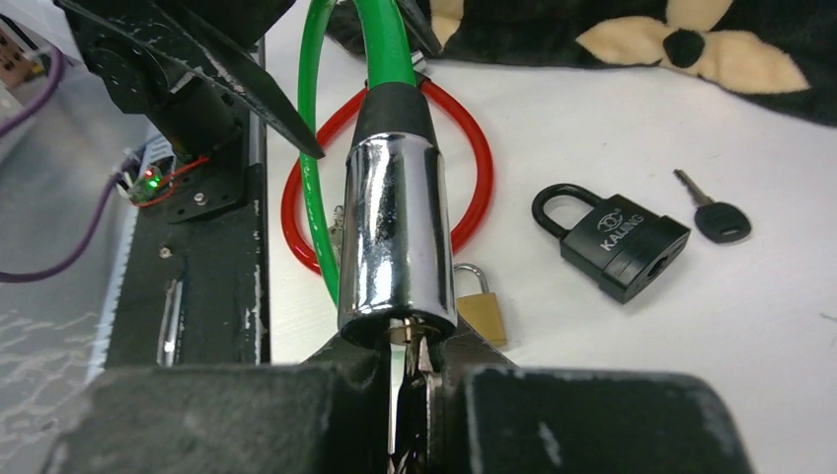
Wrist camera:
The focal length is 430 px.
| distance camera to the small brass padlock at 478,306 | 25 centimetres |
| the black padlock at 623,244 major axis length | 9 centimetres |
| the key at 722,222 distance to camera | 26 centimetres |
